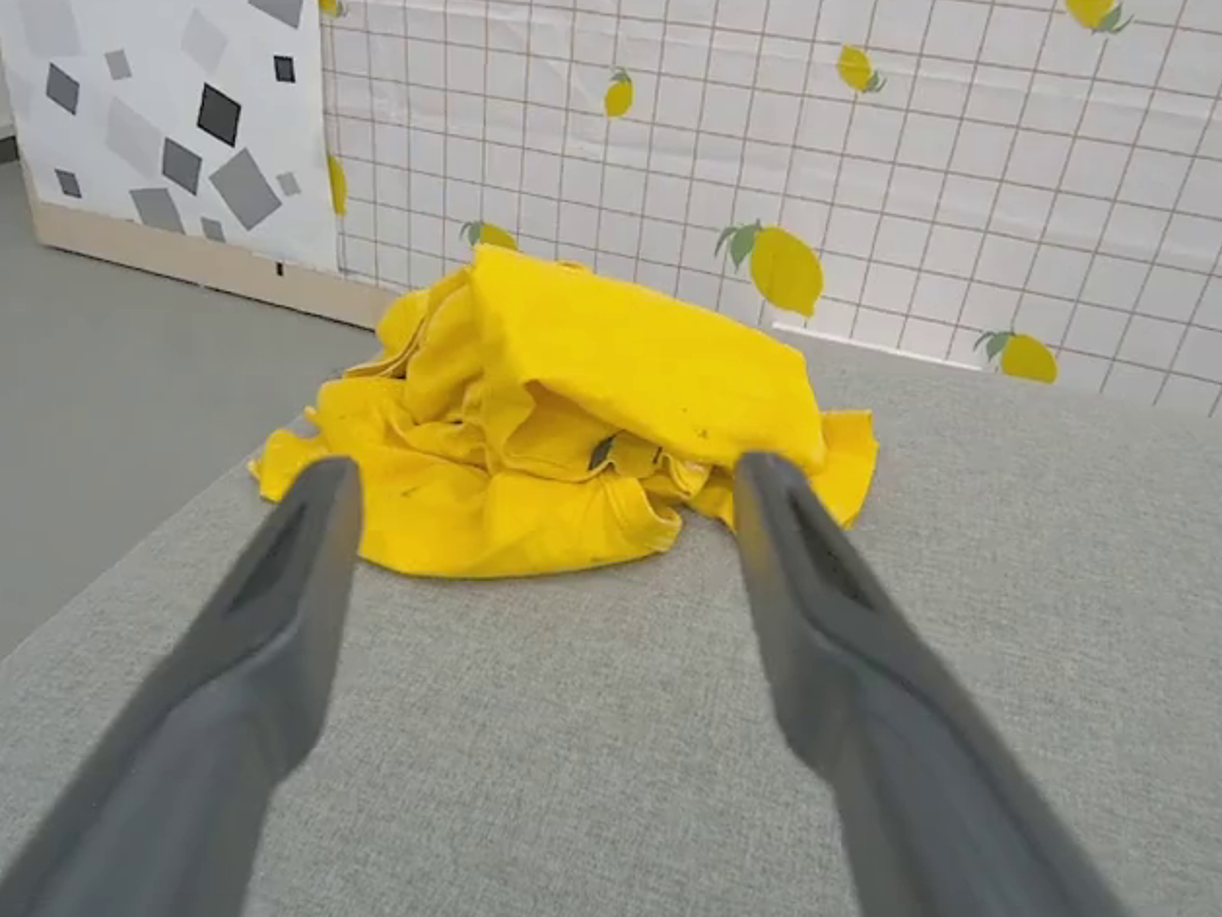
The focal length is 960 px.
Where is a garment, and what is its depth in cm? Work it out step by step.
Position in the image: (564, 424)
Opposite edges: (538, 575), (606, 278)
Size in pixels = √((606 - 538)² + (575 - 278)²) = 305 px
Actual size ≈ 11.9 cm
Depth = focal length × actual size / size in pixels = 960 × 11.9 / 305 = 37.5 cm
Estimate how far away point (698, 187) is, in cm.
101.2
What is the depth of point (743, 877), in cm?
24.8
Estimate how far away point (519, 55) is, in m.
1.023
